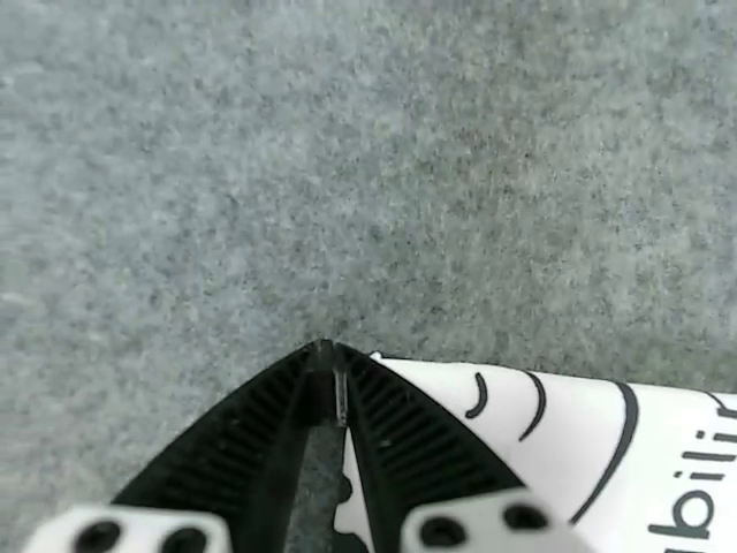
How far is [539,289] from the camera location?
0.145 metres

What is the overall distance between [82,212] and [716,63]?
0.185m

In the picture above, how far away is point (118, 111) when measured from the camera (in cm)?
12.4

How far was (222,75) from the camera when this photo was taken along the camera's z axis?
5.08 inches

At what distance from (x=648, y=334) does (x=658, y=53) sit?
0.083 m

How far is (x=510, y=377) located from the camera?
125mm

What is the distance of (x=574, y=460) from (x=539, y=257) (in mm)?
53

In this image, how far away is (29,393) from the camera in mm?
116

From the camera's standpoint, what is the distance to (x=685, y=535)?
13.2 centimetres

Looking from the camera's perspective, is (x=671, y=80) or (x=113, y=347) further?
(x=671, y=80)

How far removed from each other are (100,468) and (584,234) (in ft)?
0.450

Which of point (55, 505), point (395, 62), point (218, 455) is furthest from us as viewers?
point (395, 62)

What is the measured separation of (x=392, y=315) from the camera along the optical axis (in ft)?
0.443

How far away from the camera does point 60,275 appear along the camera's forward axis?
0.389ft

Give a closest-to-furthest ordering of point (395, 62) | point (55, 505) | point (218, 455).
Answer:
point (218, 455) → point (55, 505) → point (395, 62)

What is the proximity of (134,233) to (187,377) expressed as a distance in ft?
0.118

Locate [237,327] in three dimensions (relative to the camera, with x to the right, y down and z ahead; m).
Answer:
(-0.028, 0.014, 0.127)

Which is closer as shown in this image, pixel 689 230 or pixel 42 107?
pixel 42 107

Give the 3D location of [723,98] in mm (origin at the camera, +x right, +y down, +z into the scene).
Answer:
(113, -52, 161)

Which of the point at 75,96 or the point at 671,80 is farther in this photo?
the point at 671,80

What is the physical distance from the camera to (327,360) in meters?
0.121

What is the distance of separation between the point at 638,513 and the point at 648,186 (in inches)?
3.51

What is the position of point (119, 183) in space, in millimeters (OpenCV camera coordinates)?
(-55, -20, 123)
